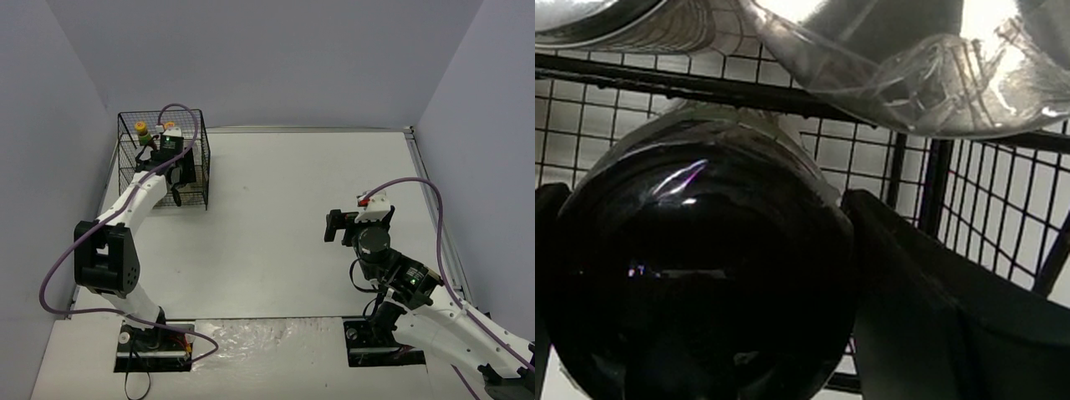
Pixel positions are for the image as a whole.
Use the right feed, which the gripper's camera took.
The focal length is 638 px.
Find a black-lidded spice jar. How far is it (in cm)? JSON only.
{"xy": [700, 265], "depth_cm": 10.4}
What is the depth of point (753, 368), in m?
0.108
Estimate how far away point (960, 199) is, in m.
0.267
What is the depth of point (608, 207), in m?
0.110
